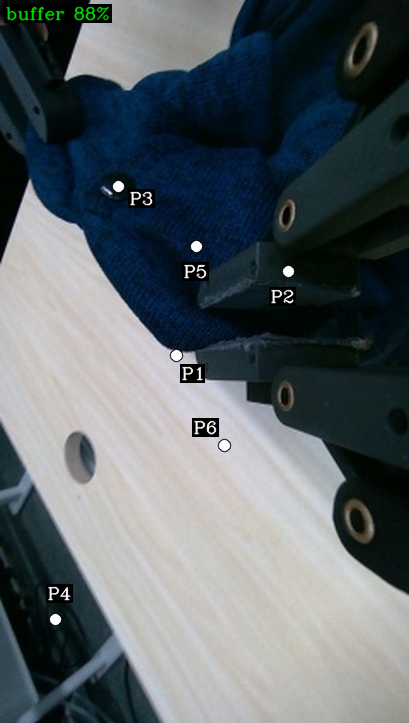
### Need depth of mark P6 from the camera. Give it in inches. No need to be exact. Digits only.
10

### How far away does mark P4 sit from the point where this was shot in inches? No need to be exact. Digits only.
64

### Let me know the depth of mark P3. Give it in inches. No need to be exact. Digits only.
4

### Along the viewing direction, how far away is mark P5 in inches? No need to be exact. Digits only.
4

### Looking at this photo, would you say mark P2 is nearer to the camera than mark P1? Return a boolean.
True

